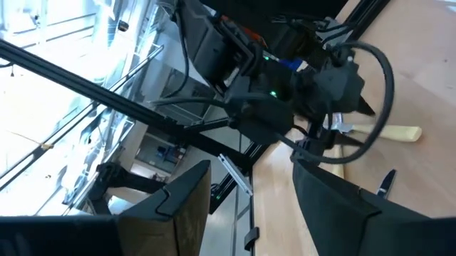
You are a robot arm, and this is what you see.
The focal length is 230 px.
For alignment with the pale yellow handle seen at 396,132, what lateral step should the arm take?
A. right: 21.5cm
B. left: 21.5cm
A
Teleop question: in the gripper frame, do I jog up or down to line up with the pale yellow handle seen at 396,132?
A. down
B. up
A
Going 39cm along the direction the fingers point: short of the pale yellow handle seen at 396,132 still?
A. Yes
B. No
B
